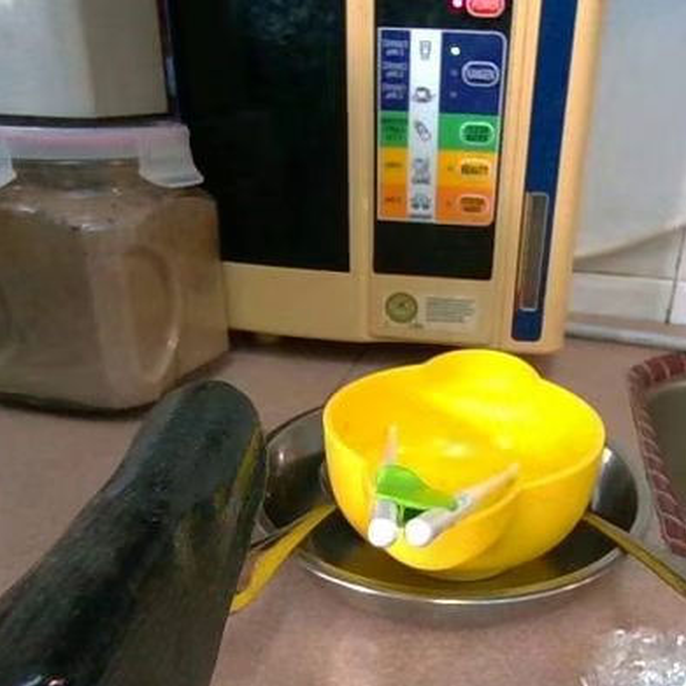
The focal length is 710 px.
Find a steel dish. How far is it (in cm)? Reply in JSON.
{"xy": [311, 546], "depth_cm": 24.6}
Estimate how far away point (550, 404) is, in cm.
29.5
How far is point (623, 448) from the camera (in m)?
0.375
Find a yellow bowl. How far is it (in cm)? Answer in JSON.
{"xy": [462, 457], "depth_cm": 30.8}
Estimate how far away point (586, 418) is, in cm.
27.3
